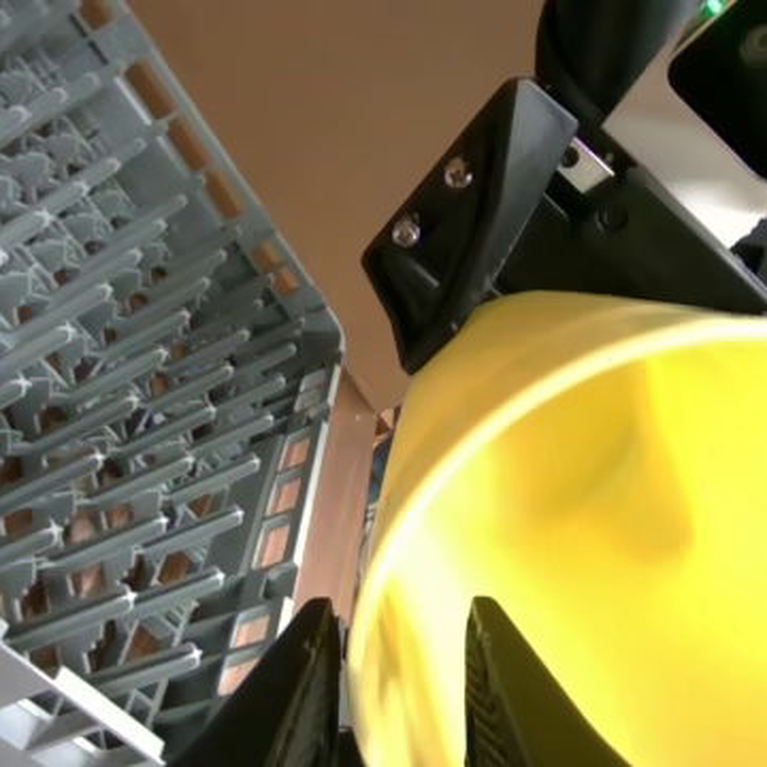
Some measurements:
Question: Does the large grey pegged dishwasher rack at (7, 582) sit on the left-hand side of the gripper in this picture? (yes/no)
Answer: yes

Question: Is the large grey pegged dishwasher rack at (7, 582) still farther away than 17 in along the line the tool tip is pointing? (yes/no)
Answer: no

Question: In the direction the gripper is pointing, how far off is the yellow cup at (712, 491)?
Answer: Something like 4.3 cm.

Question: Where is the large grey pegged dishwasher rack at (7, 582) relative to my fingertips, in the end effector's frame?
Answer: The gripper should go 21.4 cm to the left, 18.3 cm down and 21.1 cm forward.

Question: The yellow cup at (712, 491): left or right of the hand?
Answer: Hmm, right.

